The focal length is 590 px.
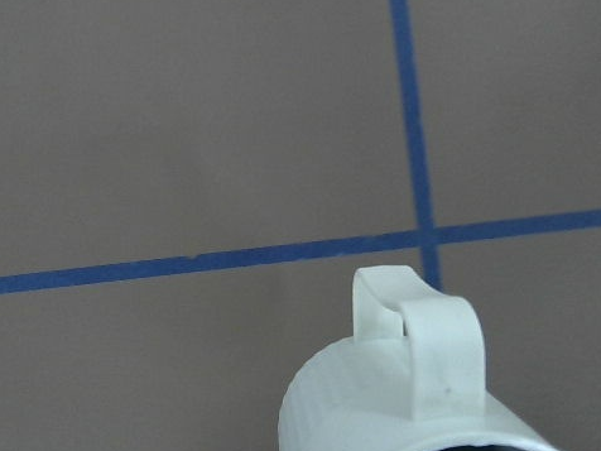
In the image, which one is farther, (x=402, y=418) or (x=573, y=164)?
(x=573, y=164)

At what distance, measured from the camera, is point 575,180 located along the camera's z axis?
34.0 centimetres

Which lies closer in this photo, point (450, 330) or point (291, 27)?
point (450, 330)

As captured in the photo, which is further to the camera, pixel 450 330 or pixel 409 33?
pixel 409 33

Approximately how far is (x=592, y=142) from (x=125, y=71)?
263 millimetres

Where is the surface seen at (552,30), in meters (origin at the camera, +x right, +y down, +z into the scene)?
(0.139, -0.107, 0.340)

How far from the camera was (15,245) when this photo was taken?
32.4cm

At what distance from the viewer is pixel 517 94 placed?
13.34 inches

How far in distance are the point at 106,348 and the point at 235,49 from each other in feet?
0.60

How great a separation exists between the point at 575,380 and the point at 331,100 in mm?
209

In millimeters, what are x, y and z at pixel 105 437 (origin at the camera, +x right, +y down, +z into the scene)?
(-112, 122, 325)

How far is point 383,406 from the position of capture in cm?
16.7

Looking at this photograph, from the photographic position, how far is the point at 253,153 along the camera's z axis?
0.33m

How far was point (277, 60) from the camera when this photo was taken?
33.3cm

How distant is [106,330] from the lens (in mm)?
326

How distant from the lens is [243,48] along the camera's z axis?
0.33 m

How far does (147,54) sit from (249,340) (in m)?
0.17

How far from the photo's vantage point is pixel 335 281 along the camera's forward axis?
332 millimetres

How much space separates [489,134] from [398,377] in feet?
0.66

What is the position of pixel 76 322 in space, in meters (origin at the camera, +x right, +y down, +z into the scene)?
(-0.128, 0.055, 0.325)

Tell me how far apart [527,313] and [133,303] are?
0.22m
